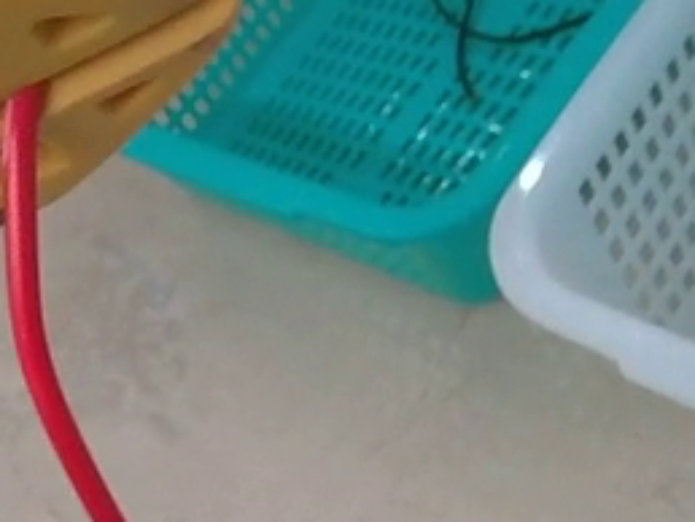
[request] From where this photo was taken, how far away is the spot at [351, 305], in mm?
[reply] ~477 mm
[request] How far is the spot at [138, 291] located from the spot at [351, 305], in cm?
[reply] ~11.7 cm
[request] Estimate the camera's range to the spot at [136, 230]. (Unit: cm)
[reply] ~55.4 cm
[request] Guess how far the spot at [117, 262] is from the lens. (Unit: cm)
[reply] ~54.5 cm
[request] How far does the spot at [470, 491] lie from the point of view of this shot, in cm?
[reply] ~40.5 cm
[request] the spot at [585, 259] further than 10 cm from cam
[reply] yes
